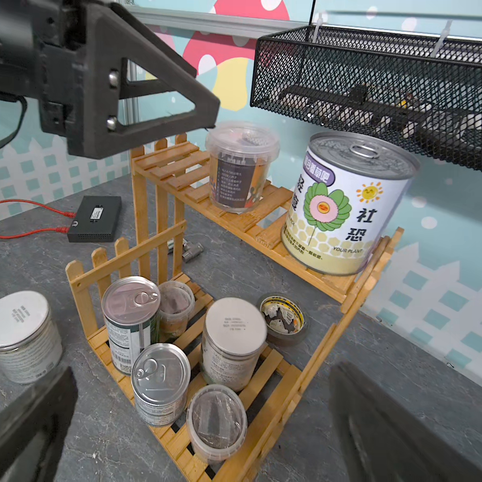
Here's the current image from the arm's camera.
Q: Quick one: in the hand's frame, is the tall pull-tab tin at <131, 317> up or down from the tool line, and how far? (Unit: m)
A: Down 0.151 m
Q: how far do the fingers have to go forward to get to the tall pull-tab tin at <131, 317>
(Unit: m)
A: 0.196 m
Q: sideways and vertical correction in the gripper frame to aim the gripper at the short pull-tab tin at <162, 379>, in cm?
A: Left 5.2 cm and down 22.3 cm
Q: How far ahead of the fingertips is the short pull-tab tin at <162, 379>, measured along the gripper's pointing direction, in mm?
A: 168 mm
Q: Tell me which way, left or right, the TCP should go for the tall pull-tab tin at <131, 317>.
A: Left
